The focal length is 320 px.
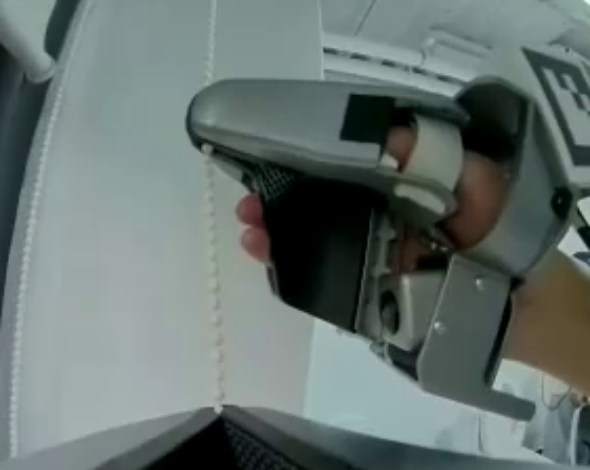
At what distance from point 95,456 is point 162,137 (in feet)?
0.720

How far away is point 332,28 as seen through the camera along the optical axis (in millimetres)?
1900

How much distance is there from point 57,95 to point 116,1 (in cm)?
11.8

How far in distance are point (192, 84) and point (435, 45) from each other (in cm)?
205.7

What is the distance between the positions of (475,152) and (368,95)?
0.170ft

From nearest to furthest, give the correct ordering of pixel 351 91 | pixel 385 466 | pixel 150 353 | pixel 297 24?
pixel 385 466 < pixel 351 91 < pixel 150 353 < pixel 297 24

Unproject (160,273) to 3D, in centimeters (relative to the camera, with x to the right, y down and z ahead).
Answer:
(-9.3, 2.7, 20.6)

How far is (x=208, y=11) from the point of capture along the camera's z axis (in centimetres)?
25.5

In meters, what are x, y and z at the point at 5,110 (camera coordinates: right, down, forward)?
(-0.199, -0.098, 0.159)

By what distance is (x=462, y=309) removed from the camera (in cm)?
12.2

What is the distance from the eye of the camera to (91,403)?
6.80 inches

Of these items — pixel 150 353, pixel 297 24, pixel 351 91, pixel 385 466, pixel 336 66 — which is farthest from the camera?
pixel 336 66

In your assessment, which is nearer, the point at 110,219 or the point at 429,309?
the point at 429,309

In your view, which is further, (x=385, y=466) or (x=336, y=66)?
(x=336, y=66)

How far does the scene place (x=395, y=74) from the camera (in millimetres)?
1839

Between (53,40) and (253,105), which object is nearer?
(253,105)

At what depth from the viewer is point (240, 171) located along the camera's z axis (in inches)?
5.72

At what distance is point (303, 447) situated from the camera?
0.246 feet

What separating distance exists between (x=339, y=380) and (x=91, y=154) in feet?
5.723

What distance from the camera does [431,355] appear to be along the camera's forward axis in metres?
0.120

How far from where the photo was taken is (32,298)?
174mm

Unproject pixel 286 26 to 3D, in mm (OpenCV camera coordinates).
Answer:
(1, -189, 268)

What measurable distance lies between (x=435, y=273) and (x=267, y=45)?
23.6cm
